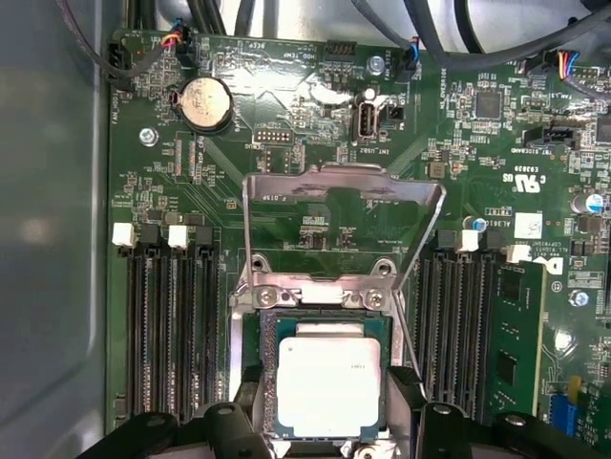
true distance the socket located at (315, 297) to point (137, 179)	91mm.
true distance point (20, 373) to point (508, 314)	178mm.
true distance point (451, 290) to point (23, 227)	163mm.
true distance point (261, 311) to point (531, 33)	186mm.
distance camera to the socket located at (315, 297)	162mm.
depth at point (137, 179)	161mm.
